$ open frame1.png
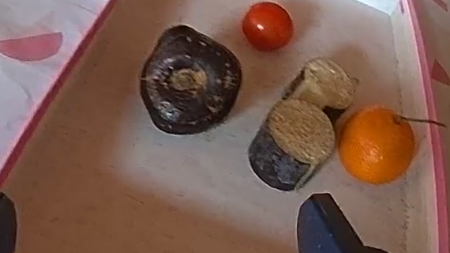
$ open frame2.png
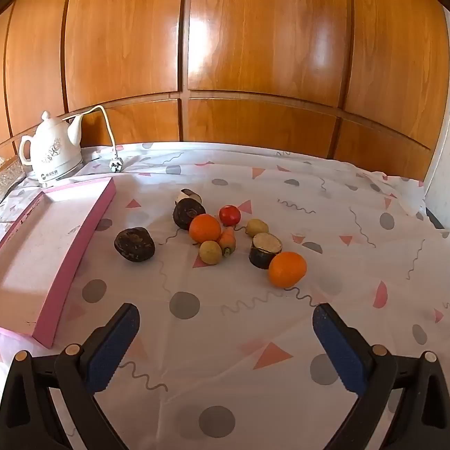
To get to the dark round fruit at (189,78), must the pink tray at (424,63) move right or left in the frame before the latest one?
left
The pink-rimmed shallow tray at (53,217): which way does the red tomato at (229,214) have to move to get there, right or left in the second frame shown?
left
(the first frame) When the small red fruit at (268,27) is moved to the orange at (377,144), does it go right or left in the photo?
right
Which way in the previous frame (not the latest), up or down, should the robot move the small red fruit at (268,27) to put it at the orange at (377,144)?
down
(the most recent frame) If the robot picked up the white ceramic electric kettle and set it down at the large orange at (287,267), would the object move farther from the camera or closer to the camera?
closer
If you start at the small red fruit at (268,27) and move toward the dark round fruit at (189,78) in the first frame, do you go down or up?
down
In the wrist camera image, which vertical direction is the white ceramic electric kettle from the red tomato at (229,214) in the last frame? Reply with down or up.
up
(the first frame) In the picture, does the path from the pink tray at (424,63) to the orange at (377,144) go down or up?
down
